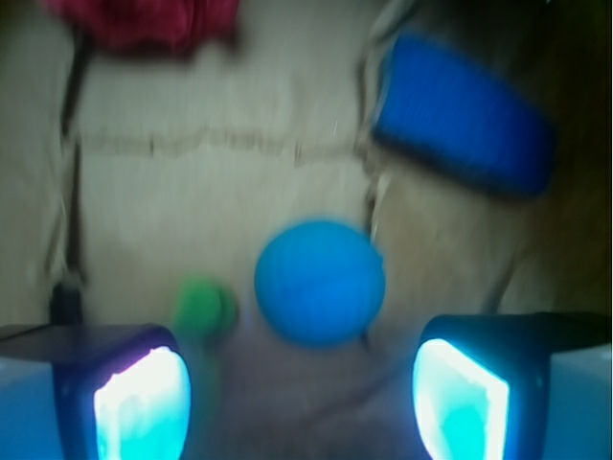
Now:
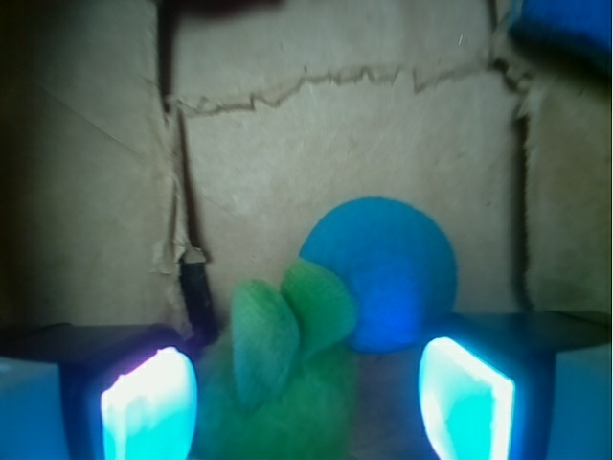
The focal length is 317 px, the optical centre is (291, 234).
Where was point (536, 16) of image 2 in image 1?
[388, 126]
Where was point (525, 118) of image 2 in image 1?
[375, 199]
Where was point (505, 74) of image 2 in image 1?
[364, 163]
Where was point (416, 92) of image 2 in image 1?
[295, 166]
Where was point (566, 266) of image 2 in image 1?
[398, 318]
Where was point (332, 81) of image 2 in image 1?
[227, 147]
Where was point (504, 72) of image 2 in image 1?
[364, 161]
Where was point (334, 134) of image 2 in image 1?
[223, 189]
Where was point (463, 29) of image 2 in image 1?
[337, 122]
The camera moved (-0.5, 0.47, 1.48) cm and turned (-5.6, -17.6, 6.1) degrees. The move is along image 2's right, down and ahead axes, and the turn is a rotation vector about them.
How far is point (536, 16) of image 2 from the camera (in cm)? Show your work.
Same point in image 1: (388, 126)
Lens distortion: too large to triangulate
Depth ≈ 6.7 cm
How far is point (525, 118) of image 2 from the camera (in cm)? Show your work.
Same point in image 1: (375, 199)
Lens distortion: too large to triangulate
Depth ≈ 8.7 cm
